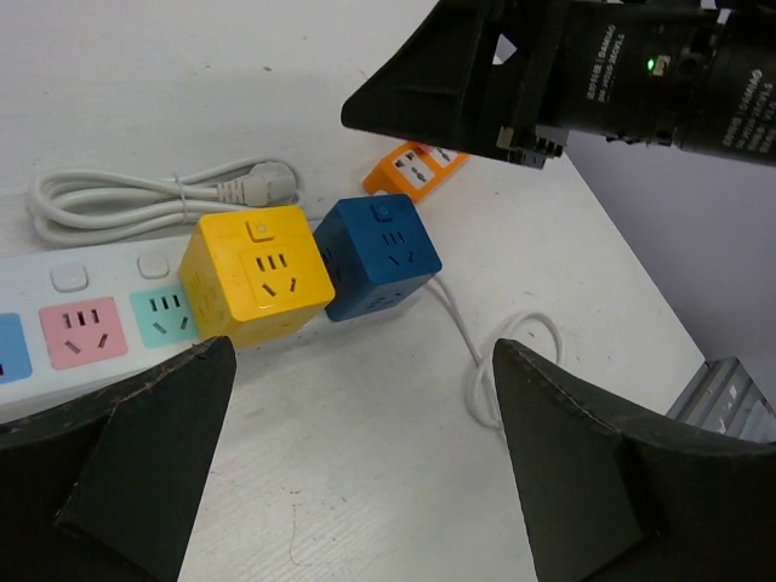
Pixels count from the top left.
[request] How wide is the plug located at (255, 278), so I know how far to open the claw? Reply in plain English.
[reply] The plug located at (255, 278) has a width of 0.076 meters.
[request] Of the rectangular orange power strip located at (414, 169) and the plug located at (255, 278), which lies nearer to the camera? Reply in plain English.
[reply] Looking at the rectangular orange power strip located at (414, 169) and the plug located at (255, 278), what sits nearer the lens is the plug.
